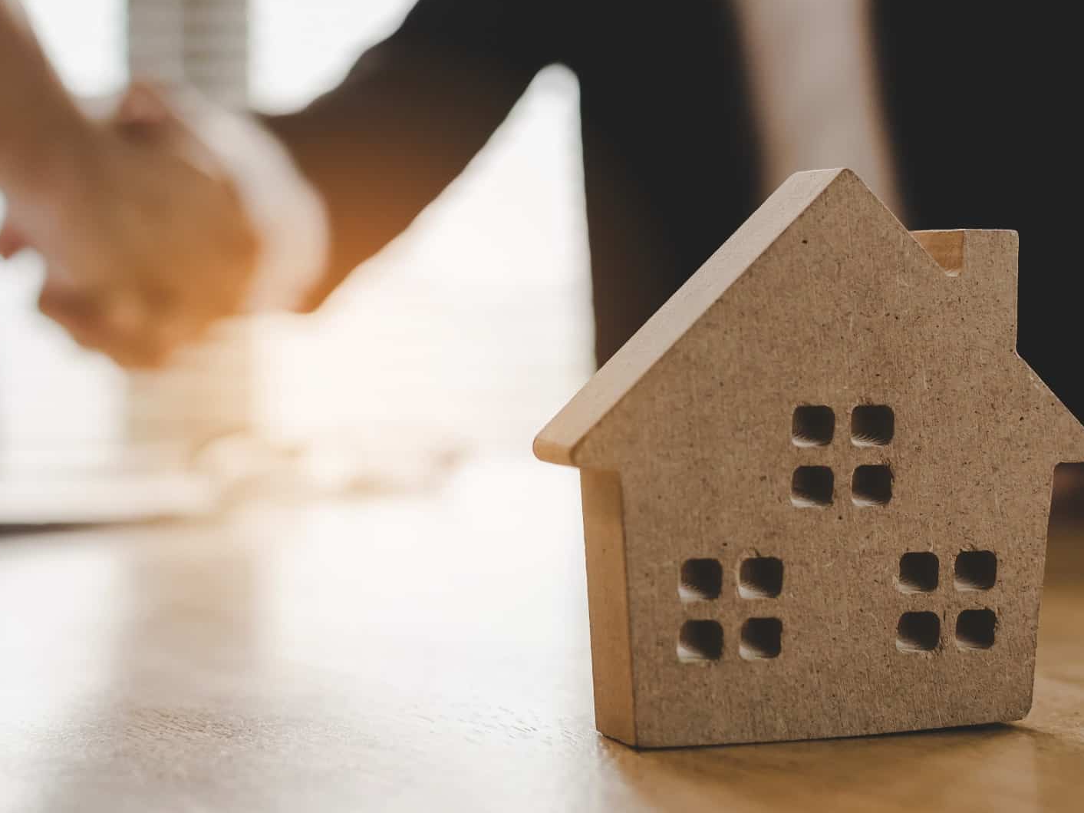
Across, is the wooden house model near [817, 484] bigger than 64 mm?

Yes

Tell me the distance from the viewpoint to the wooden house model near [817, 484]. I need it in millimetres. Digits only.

357

